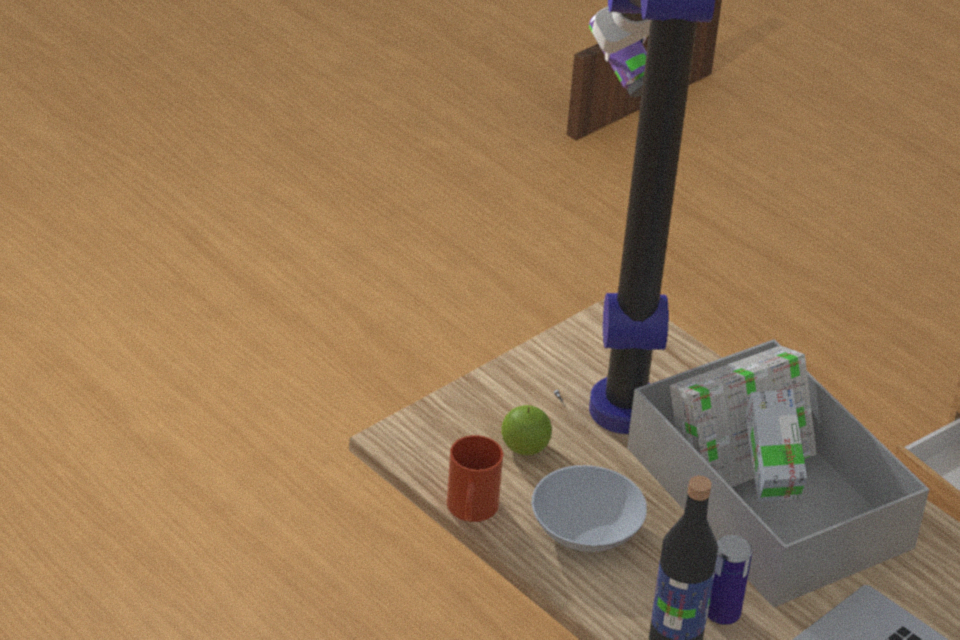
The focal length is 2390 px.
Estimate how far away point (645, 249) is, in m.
3.487
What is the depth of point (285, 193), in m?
5.587
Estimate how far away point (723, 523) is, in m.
3.475
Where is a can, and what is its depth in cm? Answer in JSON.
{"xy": [730, 579], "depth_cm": 332.5}
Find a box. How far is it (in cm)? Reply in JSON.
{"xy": [775, 445], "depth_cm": 345.0}
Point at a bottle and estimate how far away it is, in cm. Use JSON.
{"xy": [686, 571], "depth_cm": 322.3}
